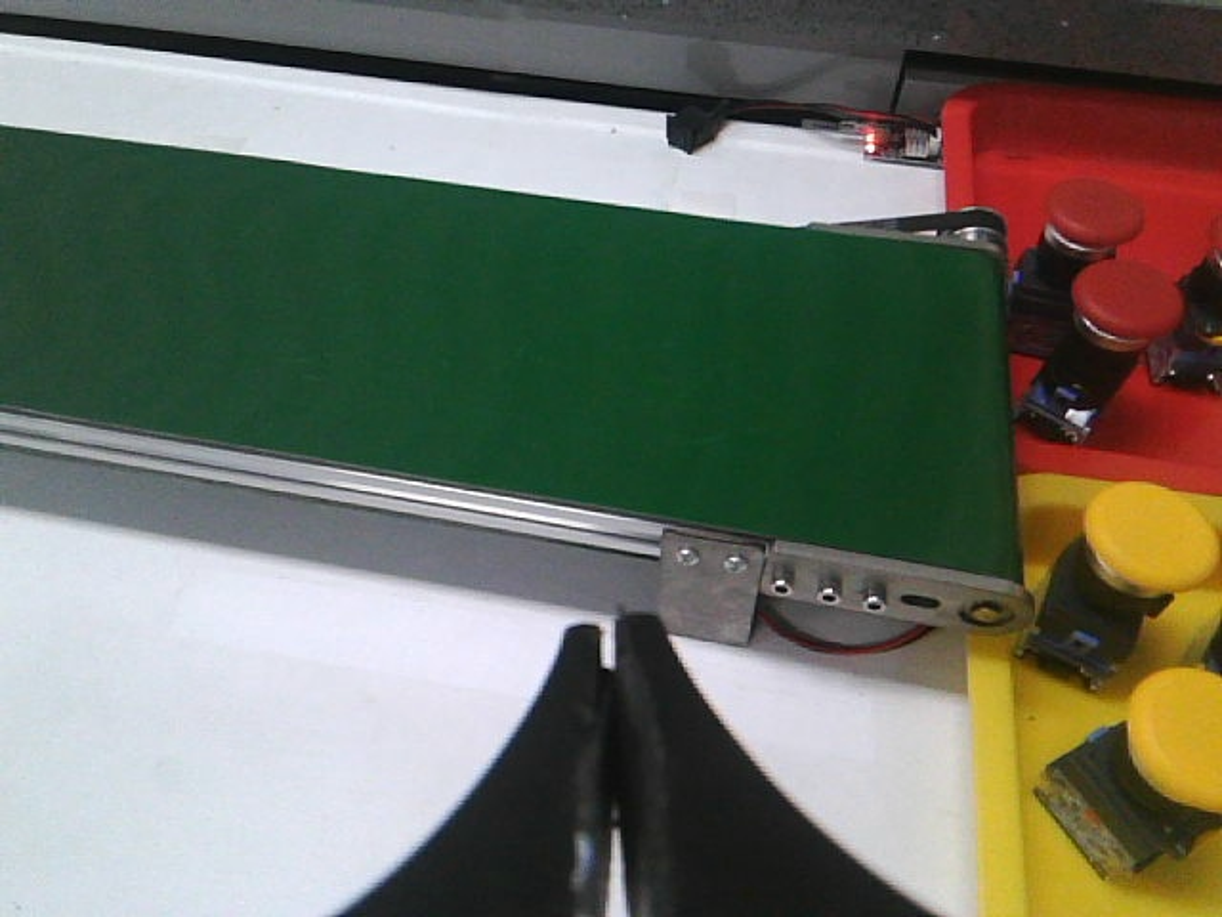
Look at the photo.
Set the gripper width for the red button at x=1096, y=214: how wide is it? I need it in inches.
1.4 in
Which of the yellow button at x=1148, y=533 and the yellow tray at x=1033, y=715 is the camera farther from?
the yellow tray
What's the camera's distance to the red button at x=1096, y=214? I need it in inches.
14.8 in
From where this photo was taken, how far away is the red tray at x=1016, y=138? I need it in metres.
0.511 m
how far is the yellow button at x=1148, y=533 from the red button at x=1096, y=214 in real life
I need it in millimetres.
151 mm
